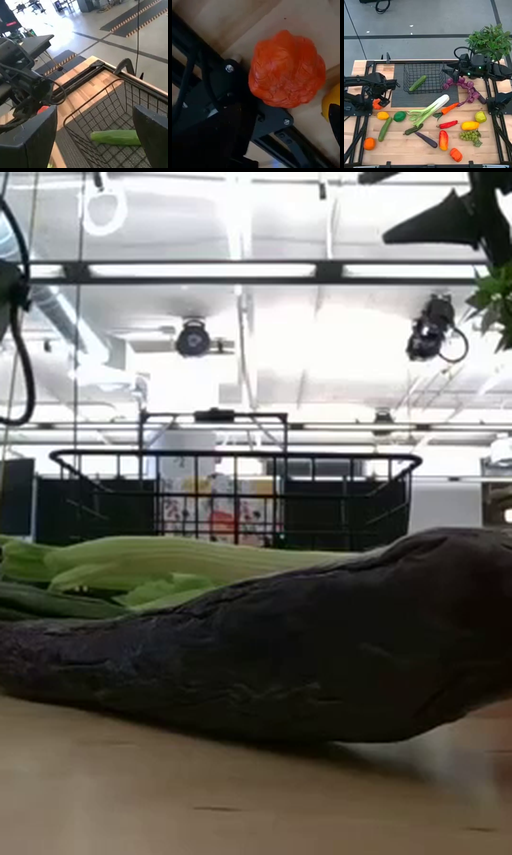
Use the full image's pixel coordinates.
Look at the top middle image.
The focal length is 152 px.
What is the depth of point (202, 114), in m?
0.212
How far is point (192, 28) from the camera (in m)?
0.174
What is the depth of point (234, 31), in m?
0.170
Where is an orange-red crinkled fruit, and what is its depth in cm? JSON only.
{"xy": [286, 69], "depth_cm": 12.2}
